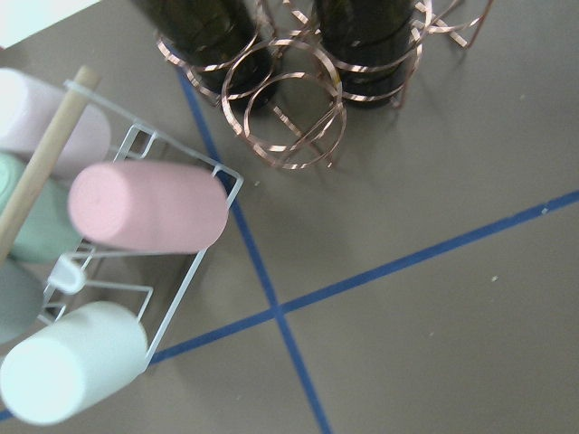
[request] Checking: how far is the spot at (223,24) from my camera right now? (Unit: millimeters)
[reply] 290 millimeters.
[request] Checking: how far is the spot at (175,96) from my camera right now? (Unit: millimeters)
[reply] 400 millimeters.
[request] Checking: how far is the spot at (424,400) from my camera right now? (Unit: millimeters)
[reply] 376 millimeters.
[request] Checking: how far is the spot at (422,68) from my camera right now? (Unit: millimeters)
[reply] 367 millimeters.
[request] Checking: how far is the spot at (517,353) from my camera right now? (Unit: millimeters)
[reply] 365 millimeters.
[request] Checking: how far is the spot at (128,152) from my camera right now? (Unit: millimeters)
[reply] 406 millimeters.
